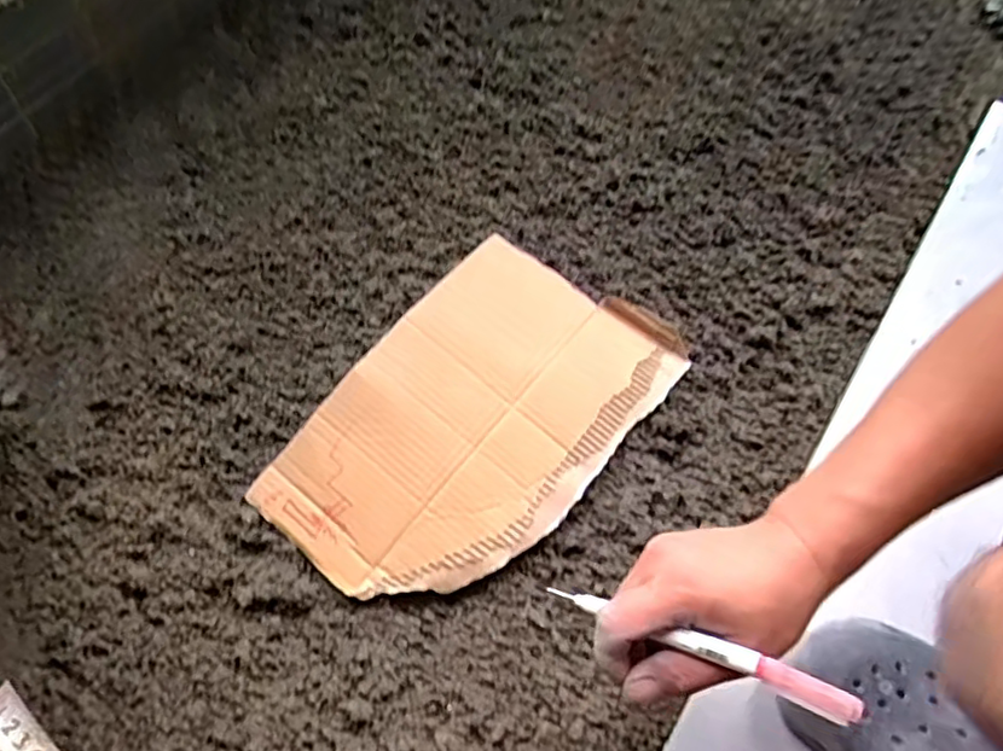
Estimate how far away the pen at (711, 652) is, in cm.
37.7
